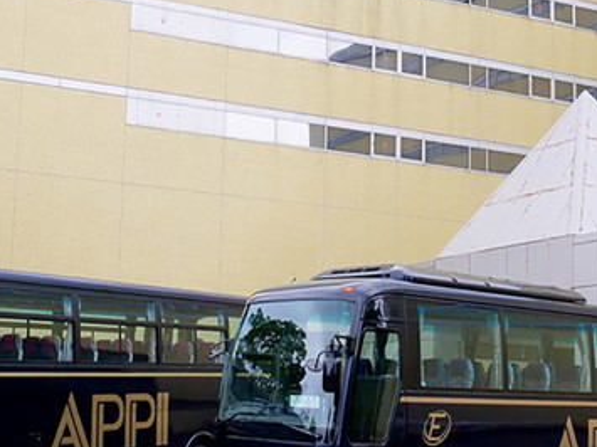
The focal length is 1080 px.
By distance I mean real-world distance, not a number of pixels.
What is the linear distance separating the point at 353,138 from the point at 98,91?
331 inches

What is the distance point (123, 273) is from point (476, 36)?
14.7m

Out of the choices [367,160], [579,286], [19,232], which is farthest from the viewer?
[367,160]

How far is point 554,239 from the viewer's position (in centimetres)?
2375

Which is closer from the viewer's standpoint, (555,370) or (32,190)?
(555,370)

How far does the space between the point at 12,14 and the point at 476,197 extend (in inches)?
628

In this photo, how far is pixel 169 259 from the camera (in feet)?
98.2

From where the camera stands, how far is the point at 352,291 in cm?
1187

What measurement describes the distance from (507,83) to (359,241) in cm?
799

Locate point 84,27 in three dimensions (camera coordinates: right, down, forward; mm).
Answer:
(-5871, -5402, 29291)

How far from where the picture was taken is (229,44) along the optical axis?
31.6m

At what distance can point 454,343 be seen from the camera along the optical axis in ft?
41.7

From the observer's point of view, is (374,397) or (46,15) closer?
(374,397)

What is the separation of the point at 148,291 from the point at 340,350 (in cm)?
510

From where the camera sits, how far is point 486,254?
25.8 metres

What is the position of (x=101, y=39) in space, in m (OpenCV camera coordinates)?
(-5.44, -5.10, 29.49)

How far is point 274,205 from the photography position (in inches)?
1254

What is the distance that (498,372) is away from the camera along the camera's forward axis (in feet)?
43.3

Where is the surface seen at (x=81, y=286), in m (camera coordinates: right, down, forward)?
(-2.97, 0.86, 14.55)

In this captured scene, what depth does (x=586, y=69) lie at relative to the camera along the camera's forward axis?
38.4 metres

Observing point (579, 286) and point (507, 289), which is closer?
point (507, 289)

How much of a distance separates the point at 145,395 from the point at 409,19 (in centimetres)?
2236

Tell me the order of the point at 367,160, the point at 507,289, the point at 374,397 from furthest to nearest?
the point at 367,160 > the point at 507,289 > the point at 374,397
